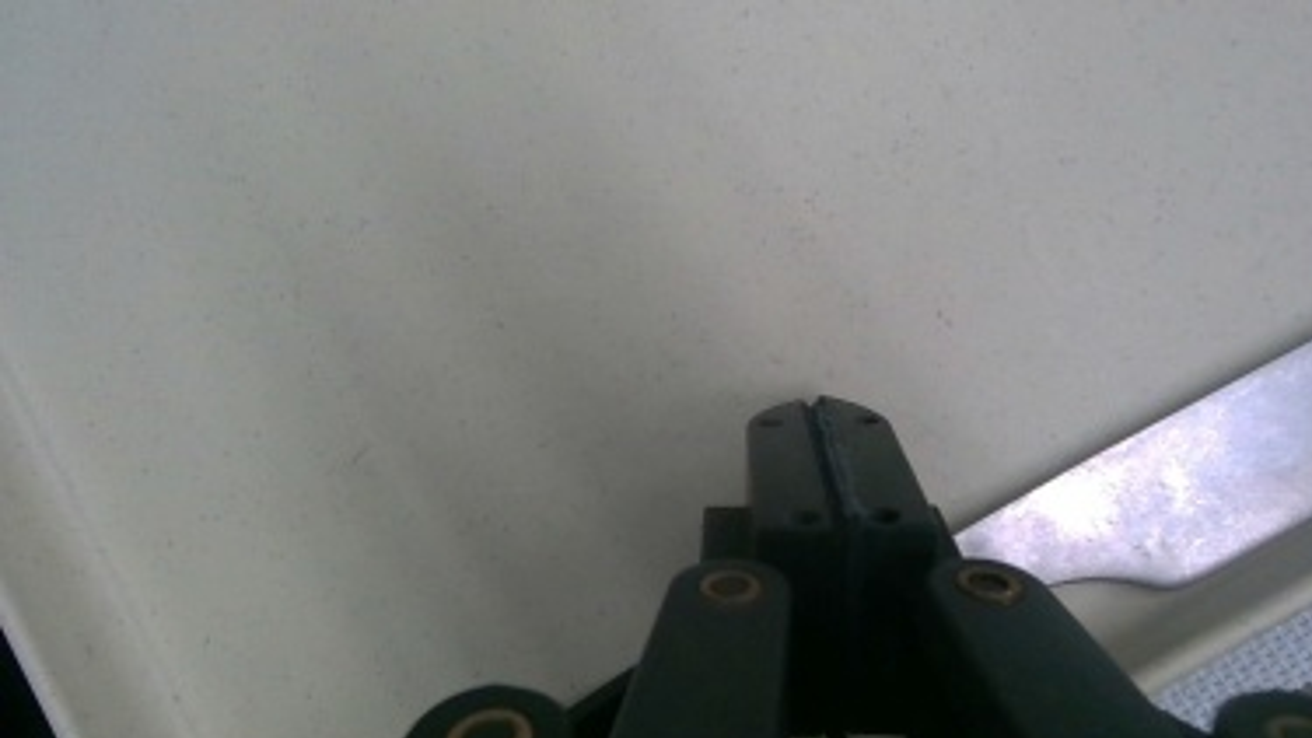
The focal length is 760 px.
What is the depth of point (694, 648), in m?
0.064
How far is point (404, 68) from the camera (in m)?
0.122
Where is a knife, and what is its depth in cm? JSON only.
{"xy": [1257, 456], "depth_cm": 10.0}
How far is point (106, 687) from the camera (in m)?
0.121
